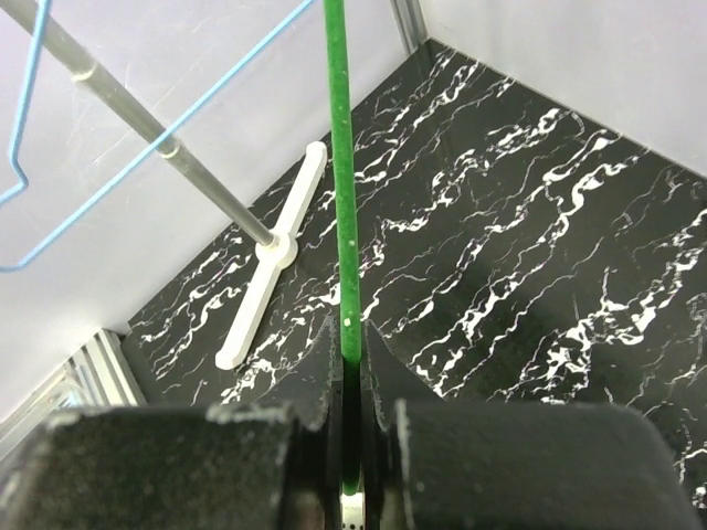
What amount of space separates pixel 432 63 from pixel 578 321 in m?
0.48

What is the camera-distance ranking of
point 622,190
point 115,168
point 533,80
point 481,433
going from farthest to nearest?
point 533,80, point 115,168, point 622,190, point 481,433

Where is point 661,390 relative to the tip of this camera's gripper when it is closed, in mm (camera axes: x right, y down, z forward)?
(313, 104, 289)

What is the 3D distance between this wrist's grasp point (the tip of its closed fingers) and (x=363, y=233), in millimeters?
486

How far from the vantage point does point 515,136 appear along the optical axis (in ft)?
2.00

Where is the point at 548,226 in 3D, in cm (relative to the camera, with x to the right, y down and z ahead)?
(24.0, -5.4, 54.3)

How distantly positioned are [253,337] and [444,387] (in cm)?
28.0

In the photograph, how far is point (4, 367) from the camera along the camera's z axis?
0.66 meters

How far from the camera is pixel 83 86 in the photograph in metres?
0.35

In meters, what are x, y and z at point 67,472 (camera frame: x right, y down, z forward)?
(-0.021, 0.015, 0.031)

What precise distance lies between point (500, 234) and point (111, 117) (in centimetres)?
51.1

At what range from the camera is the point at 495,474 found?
0.102 feet

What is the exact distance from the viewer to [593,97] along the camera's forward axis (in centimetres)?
55.3

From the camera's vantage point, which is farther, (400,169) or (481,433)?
(400,169)

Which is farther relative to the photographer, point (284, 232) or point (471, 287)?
point (284, 232)

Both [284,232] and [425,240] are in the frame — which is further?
[284,232]

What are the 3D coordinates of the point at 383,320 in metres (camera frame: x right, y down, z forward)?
(0.034, 0.067, 0.568)

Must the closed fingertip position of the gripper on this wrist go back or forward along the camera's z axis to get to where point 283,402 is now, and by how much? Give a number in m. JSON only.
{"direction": "back", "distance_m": 0.071}

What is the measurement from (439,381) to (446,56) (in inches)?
20.58

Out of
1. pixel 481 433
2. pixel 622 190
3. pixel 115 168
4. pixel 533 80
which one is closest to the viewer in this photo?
pixel 481 433

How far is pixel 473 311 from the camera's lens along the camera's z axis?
0.53m

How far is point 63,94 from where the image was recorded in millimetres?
482

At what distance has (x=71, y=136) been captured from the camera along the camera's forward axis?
0.51 metres

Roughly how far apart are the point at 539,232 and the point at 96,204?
1.934 ft

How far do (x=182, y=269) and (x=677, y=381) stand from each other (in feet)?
2.27

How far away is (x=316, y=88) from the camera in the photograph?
0.69m

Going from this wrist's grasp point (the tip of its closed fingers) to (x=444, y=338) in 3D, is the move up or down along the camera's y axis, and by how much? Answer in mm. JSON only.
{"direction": "down", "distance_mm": 65}
